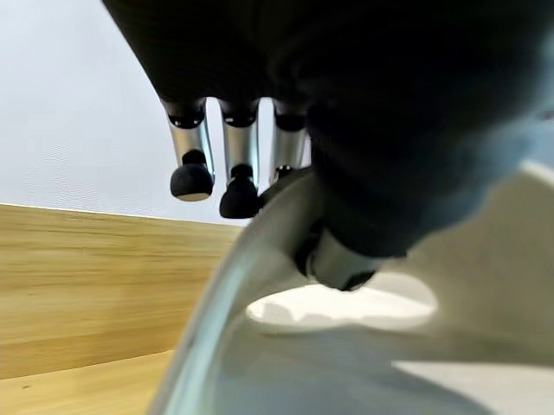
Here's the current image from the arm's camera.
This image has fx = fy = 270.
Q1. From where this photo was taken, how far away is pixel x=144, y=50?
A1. Around 0.064 m.

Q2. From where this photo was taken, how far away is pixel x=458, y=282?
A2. Around 0.145 m.

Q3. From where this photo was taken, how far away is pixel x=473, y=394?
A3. Around 0.137 m.

